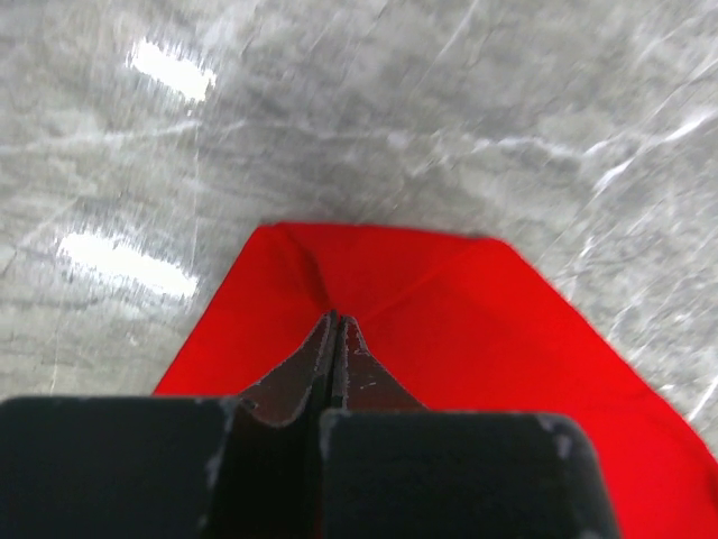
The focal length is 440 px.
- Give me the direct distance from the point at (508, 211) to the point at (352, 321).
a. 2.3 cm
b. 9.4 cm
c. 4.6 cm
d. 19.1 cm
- b
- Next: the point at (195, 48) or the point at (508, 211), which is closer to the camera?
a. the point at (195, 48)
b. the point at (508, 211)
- a
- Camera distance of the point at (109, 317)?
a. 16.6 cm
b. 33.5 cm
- a
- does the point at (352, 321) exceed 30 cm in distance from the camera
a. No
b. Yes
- a
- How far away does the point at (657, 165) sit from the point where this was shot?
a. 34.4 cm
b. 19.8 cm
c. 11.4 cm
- b
